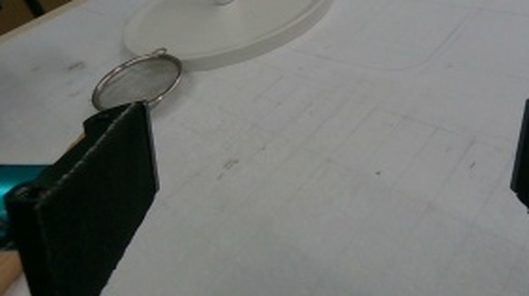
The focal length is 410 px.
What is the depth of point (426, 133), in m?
0.22
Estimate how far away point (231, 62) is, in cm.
32.2
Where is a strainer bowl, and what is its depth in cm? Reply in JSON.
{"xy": [139, 81], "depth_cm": 32.7}
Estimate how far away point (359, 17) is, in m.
0.34
